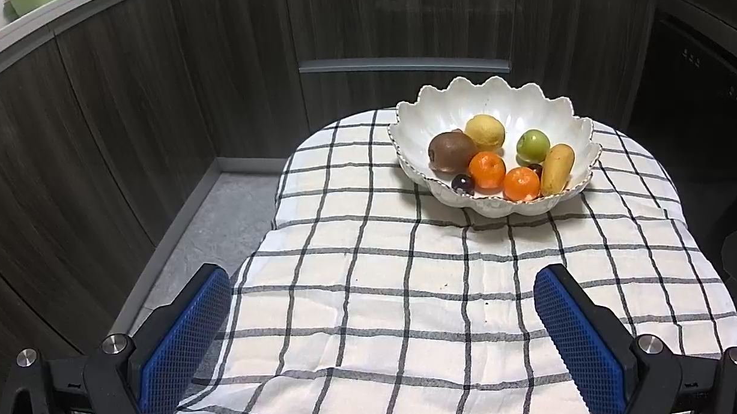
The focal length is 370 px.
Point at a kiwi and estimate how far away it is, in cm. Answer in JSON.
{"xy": [451, 150], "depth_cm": 46.6}
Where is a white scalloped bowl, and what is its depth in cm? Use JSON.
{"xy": [524, 107], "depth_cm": 55.7}
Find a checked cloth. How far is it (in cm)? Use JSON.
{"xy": [381, 380], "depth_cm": 28.0}
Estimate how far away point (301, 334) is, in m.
0.322
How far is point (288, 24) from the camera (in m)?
0.940
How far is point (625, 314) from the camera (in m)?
0.300
